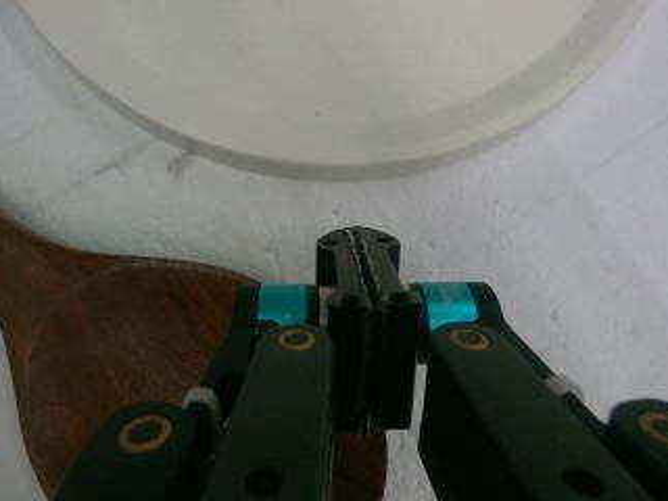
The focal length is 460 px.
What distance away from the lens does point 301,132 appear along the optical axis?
0.365 feet

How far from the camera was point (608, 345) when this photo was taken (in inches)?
4.88

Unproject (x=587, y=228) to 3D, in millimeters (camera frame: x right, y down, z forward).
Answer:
(69, -6, 128)

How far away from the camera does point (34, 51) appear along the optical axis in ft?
0.402

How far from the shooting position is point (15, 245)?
10.7 centimetres

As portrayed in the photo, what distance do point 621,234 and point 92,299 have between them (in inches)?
5.32

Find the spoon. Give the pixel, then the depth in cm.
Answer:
(105, 335), 9.1 cm

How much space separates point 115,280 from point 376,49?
0.280ft

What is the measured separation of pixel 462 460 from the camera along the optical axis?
6.2 centimetres

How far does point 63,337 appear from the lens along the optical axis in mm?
94

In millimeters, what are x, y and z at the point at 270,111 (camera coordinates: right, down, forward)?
(-16, -34, 112)

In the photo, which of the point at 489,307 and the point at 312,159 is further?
the point at 312,159

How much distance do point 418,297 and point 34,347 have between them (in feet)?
0.300

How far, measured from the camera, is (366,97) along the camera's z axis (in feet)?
0.378

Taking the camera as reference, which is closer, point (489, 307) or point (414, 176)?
point (489, 307)

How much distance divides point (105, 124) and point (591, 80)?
0.455 feet

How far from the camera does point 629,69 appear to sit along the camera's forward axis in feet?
0.443

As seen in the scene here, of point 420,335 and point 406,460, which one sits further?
point 406,460
